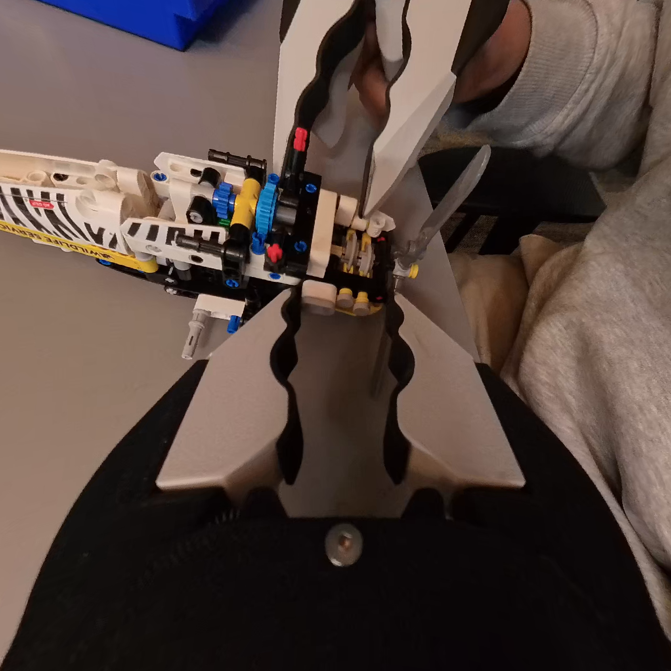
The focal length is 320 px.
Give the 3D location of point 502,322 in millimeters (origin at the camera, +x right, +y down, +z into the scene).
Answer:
(156, -12, 290)

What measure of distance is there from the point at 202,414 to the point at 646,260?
0.887 feet

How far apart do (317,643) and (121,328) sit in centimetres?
16.3

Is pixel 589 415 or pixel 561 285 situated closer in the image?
pixel 589 415

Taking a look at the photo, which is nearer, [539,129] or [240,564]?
[240,564]

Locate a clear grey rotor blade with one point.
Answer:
[449,201]

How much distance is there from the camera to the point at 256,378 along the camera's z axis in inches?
3.48

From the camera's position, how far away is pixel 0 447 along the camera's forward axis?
13.7 cm

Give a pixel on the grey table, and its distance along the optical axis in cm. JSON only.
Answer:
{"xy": [52, 398], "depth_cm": 14.6}

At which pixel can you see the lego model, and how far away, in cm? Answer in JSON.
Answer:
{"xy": [233, 226], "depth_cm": 12.0}

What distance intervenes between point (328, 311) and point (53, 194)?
4.46 inches

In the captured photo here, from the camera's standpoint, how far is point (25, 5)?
0.237m

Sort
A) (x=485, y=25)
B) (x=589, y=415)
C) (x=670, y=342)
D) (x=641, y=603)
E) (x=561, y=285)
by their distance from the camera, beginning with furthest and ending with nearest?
(x=561, y=285)
(x=589, y=415)
(x=670, y=342)
(x=485, y=25)
(x=641, y=603)

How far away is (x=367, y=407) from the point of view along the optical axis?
0.165 meters

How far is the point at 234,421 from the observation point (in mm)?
77

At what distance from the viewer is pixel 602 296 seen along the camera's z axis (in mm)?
203

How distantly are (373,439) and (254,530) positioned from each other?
0.112 meters

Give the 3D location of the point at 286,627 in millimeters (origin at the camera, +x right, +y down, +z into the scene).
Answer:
(-6, 38, 43)

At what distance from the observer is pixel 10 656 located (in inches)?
1.81

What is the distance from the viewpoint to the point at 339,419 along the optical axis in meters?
0.161
